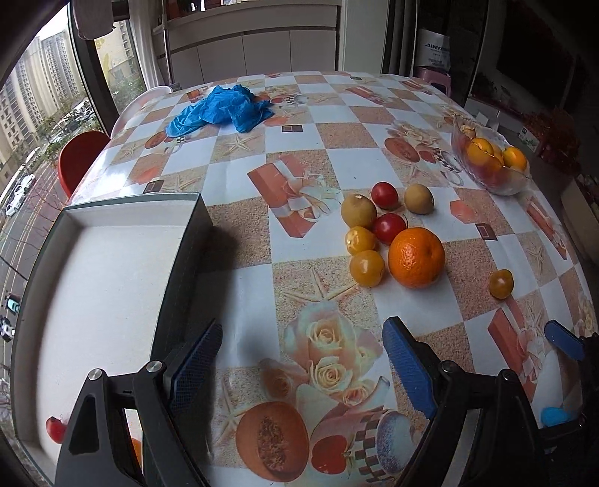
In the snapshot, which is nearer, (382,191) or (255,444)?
(255,444)

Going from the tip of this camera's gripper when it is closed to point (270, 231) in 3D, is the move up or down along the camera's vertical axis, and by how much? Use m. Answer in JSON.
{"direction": "up", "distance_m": 0.053}

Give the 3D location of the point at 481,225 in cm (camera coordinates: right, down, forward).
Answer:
(17.7, -3.0, 17.6)

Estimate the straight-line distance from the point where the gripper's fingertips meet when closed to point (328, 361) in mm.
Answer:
31

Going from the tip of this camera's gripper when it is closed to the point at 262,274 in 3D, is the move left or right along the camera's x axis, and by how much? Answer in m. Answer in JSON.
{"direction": "left", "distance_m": 0.026}

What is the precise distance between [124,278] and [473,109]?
270.8cm

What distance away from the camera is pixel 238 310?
14.0 centimetres

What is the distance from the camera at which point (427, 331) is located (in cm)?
13.0

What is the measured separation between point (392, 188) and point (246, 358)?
16.4 cm

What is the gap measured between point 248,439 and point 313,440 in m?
0.037

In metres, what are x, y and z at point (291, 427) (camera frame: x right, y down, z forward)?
(-0.006, 0.095, 0.103)

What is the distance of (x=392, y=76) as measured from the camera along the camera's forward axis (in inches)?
16.91

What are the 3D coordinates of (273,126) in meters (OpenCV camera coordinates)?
(-0.036, -0.163, 0.258)

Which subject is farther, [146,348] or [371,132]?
[371,132]

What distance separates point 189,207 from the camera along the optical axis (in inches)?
6.14

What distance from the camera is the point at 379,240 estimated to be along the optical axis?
0.164m

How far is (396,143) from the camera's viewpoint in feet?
0.793

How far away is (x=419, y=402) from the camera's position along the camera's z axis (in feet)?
0.211

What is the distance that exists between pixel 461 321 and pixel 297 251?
12.9 centimetres

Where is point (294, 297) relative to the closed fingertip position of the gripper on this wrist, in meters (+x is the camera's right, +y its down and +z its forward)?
(-0.005, -0.009, 0.014)

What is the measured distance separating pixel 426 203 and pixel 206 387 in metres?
0.206

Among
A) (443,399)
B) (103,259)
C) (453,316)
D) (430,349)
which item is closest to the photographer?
(443,399)

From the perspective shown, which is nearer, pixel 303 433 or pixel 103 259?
pixel 303 433

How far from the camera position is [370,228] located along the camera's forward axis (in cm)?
15.9

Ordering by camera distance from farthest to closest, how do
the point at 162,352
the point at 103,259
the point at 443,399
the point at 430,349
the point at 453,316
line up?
the point at 103,259 → the point at 453,316 → the point at 162,352 → the point at 430,349 → the point at 443,399

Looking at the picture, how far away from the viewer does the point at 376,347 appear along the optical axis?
0.417ft

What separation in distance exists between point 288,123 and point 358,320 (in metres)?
0.250
